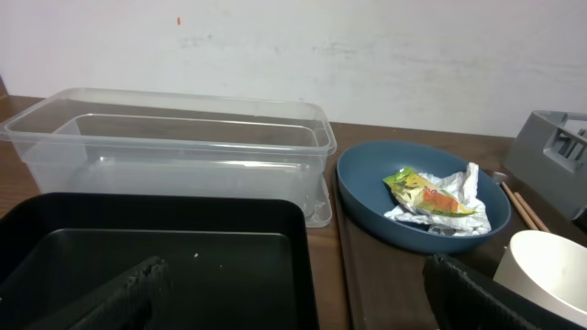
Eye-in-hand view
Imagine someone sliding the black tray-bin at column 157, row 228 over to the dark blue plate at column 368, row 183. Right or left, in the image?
right
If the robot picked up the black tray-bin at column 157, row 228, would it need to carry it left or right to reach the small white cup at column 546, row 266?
right
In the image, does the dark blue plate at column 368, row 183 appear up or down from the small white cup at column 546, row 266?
up
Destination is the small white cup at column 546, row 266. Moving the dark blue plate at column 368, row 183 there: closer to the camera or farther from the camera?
closer
